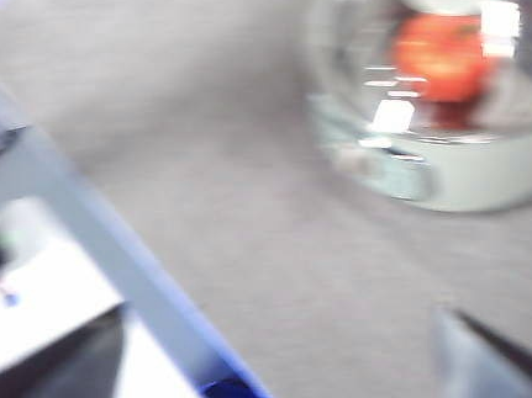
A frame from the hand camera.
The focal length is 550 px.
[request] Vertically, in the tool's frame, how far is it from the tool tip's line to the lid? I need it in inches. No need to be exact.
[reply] up 2
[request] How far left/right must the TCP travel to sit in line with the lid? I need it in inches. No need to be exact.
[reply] right 6
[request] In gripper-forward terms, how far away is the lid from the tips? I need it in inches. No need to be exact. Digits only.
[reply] 14
